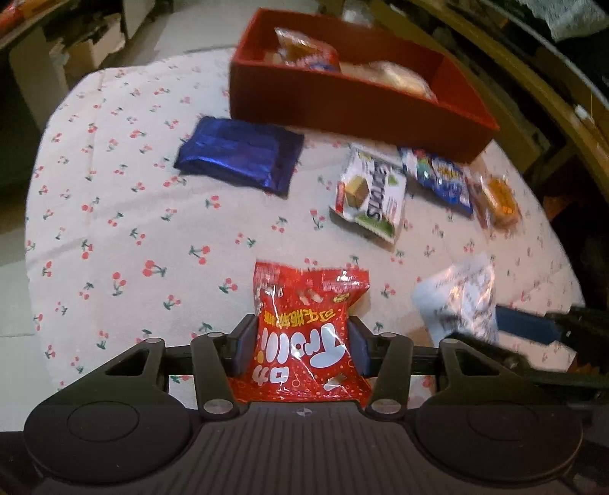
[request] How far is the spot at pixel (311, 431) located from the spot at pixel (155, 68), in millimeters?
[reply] 402 millimeters
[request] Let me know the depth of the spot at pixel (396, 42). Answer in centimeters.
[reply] 30.5 centimeters
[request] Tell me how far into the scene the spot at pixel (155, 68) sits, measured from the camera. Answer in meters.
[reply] 0.266 meters
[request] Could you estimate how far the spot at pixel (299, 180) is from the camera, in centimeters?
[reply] 23.3 centimeters
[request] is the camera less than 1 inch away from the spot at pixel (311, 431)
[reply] no
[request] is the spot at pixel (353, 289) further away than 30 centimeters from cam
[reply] no
